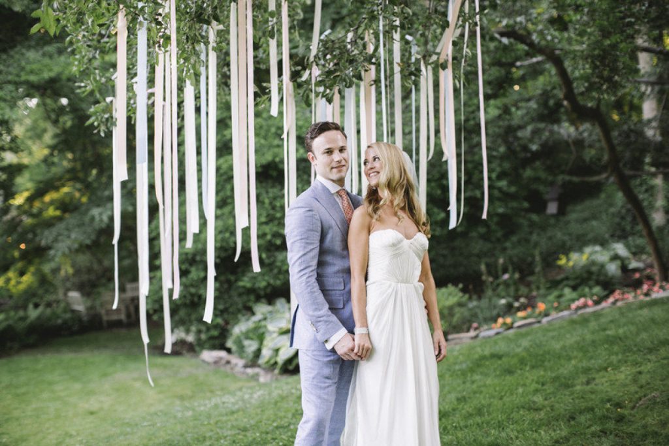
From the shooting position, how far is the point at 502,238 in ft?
33.8

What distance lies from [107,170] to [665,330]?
8729 mm

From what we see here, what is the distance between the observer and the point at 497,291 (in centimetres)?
834

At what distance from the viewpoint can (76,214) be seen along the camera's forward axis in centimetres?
966

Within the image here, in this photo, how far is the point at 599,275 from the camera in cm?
839

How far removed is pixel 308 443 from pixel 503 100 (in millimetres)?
7333

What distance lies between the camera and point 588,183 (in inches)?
499

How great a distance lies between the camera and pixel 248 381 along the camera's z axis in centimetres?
698

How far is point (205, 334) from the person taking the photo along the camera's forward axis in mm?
8391

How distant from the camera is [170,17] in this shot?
248 cm

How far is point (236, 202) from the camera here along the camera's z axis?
254cm

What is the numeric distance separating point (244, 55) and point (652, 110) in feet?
32.3

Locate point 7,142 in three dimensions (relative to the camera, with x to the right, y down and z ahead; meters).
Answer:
(-4.05, -1.00, 7.24)

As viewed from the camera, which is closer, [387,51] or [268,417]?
[387,51]

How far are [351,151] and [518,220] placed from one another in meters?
8.20

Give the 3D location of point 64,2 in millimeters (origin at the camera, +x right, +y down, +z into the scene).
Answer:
(-1134, -924, 2453)

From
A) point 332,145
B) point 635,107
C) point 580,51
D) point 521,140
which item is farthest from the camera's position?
point 635,107

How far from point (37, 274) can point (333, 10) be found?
862cm

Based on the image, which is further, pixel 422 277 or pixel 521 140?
pixel 521 140

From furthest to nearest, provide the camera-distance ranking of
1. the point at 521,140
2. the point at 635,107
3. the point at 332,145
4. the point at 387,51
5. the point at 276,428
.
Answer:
1. the point at 635,107
2. the point at 521,140
3. the point at 276,428
4. the point at 387,51
5. the point at 332,145

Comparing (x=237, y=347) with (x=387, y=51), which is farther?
(x=237, y=347)

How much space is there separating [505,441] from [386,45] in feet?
7.69

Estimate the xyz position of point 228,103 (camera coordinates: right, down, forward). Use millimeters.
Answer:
(-1314, -1489, 7277)
